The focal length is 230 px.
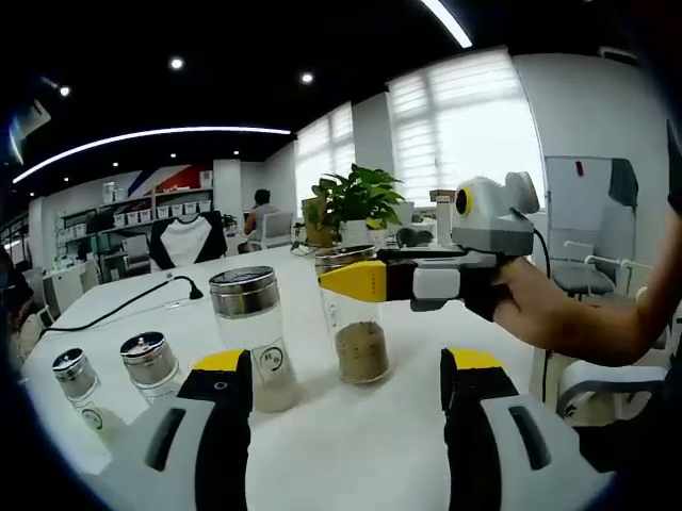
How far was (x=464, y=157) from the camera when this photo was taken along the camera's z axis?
1881 mm

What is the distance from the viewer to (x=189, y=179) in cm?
381.9

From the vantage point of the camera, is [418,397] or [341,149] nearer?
[418,397]

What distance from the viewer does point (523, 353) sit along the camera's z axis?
0.177 meters

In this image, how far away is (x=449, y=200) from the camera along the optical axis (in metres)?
0.928

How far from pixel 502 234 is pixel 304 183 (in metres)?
4.097

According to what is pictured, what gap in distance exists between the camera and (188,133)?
307.6 cm

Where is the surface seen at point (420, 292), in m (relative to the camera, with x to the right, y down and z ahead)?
(0.048, 0.025, 0.142)

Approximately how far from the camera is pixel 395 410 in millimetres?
151

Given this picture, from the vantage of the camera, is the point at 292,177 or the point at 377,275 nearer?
the point at 377,275

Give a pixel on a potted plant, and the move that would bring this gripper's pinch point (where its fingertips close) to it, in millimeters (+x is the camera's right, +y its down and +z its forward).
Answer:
(357, 200), offset (38, -257, 722)

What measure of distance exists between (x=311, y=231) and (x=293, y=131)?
3.727 metres

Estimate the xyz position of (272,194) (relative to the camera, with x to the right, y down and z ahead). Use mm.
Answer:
(-1779, -1407, 4906)

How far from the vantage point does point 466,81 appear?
158.1 cm

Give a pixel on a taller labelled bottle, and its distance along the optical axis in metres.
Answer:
(250,335), 0.139 metres

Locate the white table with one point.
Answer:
[405, 447]

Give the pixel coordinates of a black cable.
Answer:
(132, 300)

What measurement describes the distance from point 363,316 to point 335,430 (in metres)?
0.099

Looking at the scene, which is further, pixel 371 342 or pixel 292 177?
pixel 292 177

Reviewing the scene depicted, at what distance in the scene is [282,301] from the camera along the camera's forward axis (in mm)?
421

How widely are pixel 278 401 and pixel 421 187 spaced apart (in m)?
2.479
